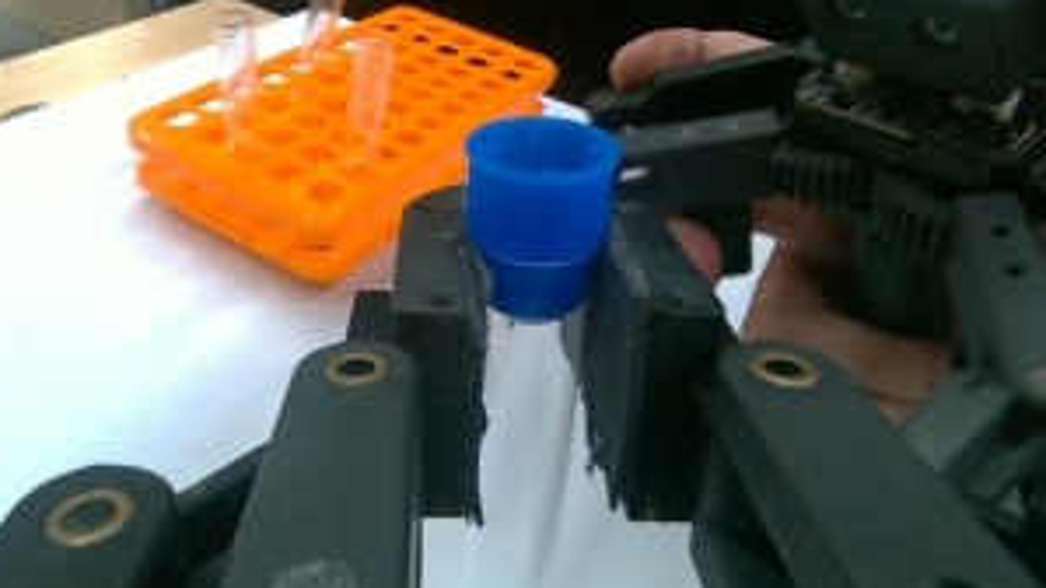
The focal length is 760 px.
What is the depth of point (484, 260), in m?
0.094
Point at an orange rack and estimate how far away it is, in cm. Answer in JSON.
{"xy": [299, 201], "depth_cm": 32.2}
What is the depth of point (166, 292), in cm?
33.5
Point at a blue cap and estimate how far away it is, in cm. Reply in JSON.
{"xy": [523, 211], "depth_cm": 9.0}
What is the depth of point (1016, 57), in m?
0.132
